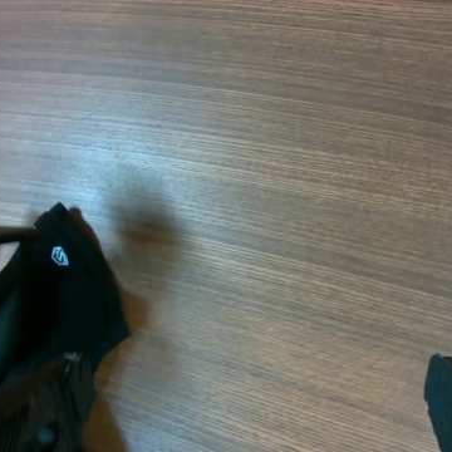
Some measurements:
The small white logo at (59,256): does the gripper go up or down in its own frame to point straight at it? Down
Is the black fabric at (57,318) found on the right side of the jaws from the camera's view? No
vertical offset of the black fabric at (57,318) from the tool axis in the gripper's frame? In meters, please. 0.164 meters down
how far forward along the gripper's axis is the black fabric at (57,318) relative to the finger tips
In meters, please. 0.233 meters
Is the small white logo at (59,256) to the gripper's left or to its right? Left
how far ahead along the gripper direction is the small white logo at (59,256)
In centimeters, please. 25.3 centimeters
